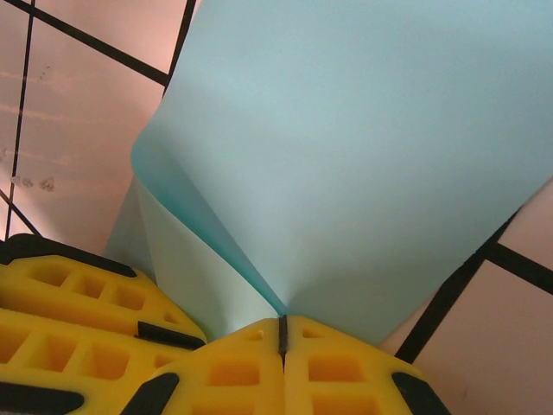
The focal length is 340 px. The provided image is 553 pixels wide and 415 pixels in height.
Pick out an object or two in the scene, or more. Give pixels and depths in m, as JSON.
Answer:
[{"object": "sheet", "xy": [363, 147], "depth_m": 0.079}]

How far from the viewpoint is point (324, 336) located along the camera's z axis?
0.077 metres

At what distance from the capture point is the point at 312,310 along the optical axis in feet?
0.300

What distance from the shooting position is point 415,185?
0.074m

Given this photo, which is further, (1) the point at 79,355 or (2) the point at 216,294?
(2) the point at 216,294

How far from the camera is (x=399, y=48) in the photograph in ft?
0.239

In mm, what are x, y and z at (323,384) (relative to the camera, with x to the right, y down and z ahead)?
(8, 31, 60)

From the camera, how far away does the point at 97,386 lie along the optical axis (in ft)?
0.250

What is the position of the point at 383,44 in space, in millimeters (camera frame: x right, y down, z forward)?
(24, -37, 74)

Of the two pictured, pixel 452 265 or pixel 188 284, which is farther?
pixel 188 284

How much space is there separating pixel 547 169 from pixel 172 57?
0.104 m

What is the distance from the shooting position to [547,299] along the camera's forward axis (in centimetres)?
6.4

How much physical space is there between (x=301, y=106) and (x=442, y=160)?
36 mm

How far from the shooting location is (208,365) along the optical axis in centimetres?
6.8

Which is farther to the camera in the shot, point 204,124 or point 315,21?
point 204,124

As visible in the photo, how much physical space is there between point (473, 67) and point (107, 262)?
0.120 m

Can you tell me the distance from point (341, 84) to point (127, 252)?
102 mm

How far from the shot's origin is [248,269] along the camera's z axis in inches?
4.00
